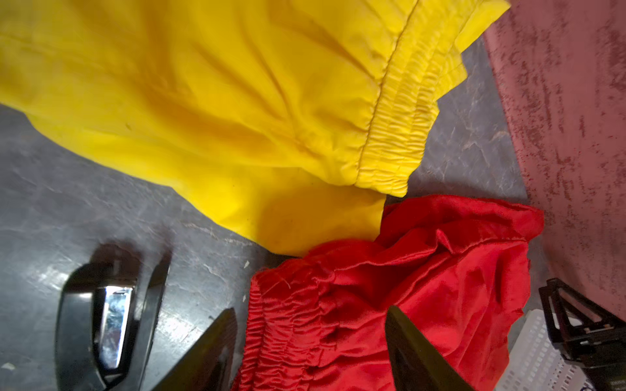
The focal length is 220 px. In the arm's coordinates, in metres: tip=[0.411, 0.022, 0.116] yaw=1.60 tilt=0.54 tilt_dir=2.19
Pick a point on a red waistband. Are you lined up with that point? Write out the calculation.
Red waistband: pixel (297, 331)
Going straight down, the gripper lands at: (257, 246)
Error right in the picture ~ 0.013 m
Error up in the picture ~ -0.041 m
Picture right, in the arm's axes = (cos(yaw), sin(yaw)) = (cos(1.60), sin(1.60)) = (-0.029, 1.000)
Picture up, in the arm's axes = (-sin(yaw), cos(yaw)) = (-1.000, -0.029)
Move = error right * picture right + error up * picture up = 0.013 * (-0.029, 1.000) + (-0.041) * (-1.000, -0.029) = (0.041, 0.014) m
New position = tip + move = (0.411, 0.022) + (0.041, 0.014) = (0.452, 0.036) m
Length of the move = sqrt(0.041**2 + 0.014**2) = 0.043 m
Lined up (within 0.02 m)? 0.043 >= 0.02, so no
